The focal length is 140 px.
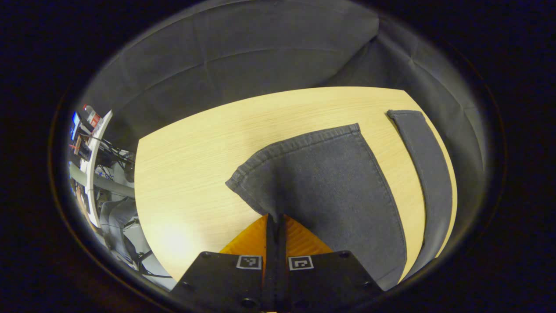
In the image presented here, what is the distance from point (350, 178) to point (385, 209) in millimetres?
75

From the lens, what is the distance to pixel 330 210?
135 millimetres

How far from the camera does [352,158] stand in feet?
0.534

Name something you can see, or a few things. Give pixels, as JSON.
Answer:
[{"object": "pale wooden table", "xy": [194, 143]}]

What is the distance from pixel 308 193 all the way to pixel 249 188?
0.064m

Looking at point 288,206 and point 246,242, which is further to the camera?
point 288,206

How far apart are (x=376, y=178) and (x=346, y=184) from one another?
0.166 ft

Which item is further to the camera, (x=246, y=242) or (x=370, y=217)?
(x=370, y=217)

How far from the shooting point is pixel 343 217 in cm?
13.1

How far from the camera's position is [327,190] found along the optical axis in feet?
0.471

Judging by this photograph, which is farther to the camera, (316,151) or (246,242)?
(316,151)

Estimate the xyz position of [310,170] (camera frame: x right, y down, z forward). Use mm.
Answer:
(36, 17, 155)

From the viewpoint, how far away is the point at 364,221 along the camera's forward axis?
127 millimetres

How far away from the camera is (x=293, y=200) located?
0.142m

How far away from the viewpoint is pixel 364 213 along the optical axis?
0.431 ft

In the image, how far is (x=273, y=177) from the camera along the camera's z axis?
0.153 meters

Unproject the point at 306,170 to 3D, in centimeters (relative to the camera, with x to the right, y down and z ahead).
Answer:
(3.3, 1.8, 15.5)

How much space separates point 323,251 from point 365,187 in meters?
0.120
